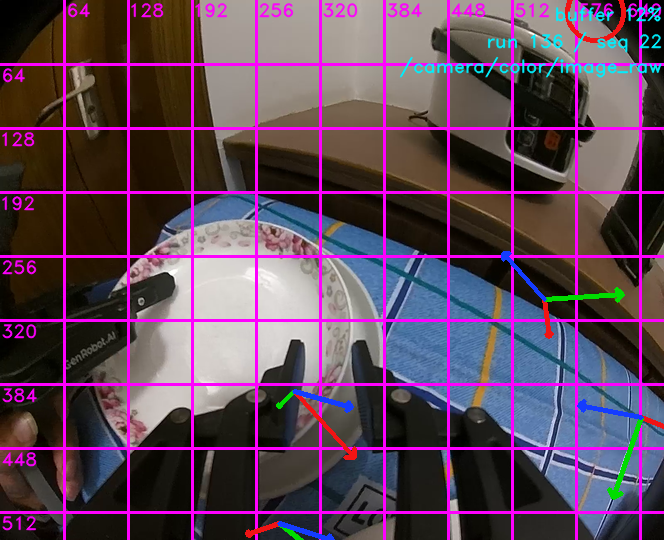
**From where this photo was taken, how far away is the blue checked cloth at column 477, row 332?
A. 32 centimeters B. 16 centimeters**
B

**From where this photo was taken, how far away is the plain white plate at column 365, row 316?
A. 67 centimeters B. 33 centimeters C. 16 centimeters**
C

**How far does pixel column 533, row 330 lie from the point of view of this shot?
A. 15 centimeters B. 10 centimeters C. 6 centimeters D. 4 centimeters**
A

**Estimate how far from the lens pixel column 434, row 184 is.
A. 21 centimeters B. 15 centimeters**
A

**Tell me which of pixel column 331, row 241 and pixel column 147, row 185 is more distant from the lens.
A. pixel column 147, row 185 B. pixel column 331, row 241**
A

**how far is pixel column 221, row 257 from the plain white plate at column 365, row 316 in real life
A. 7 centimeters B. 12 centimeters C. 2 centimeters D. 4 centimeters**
B

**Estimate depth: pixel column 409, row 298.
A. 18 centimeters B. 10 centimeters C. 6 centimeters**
A

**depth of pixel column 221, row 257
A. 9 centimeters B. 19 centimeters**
B

